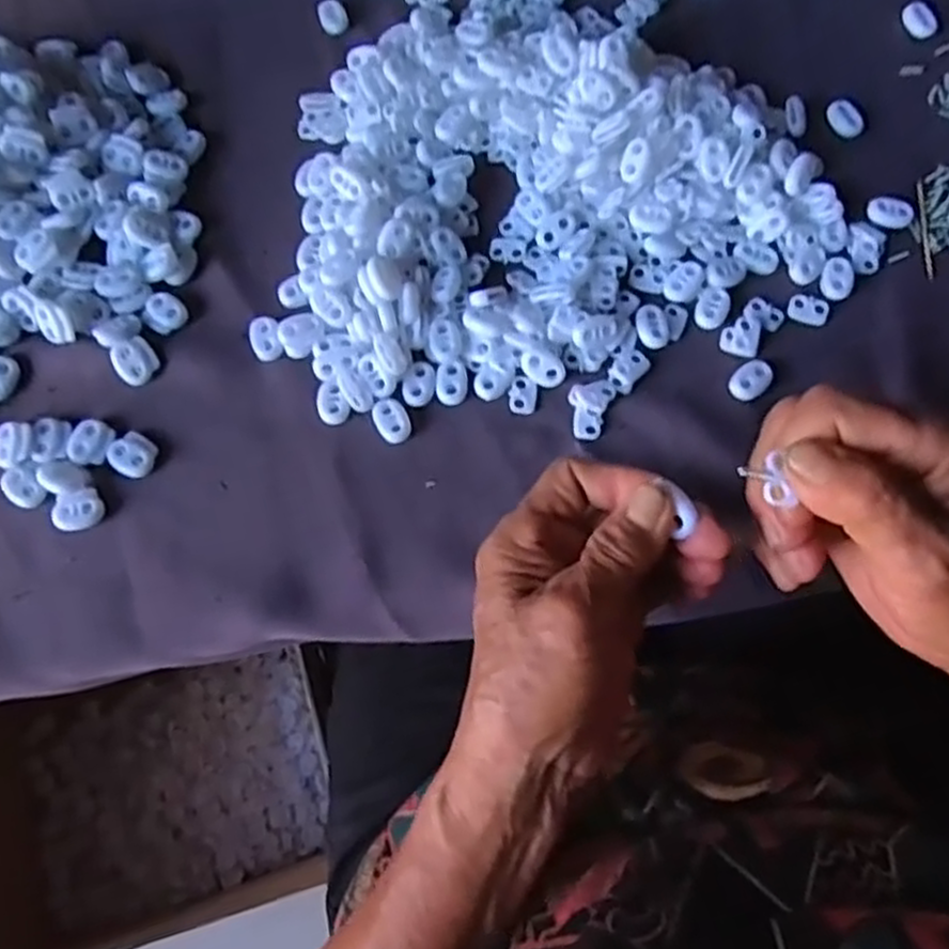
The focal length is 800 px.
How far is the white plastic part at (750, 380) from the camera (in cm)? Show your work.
Opposite edges: (768, 363), (734, 398)
Real size ≈ 2.3 cm
Size in pixels = √((768 - 734)² + (398 - 363)²) = 49 px
Distance = focal length · real size / size in pixels = 800 · 2.3 / 49 = 37.6 cm
